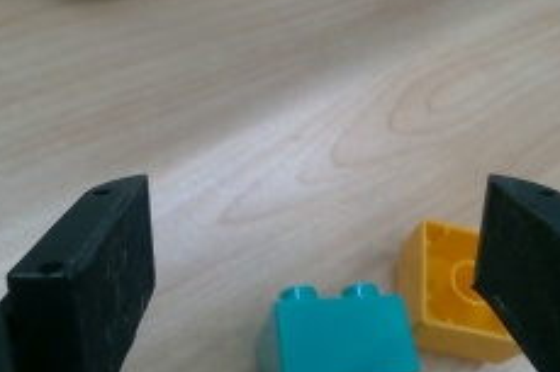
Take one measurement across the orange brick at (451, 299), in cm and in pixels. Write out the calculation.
Real span ≈ 4.2 cm
Opposite edges: (424, 220), (472, 360)
Apparent span = √((472 − 424)² + (360 − 220)²) = 148 px
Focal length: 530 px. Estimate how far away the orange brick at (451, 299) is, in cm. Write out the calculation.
Depth = focal length × real span / apparent span = 530 × 4.2 / 148 = 15.0 cm
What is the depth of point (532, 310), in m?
0.086
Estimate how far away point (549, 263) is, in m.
0.081
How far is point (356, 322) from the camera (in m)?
0.124
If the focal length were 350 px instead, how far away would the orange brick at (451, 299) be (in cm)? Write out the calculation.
Depth = focal length × real span / apparent span = 350 × 4.2 / 148 = 9.9 cm
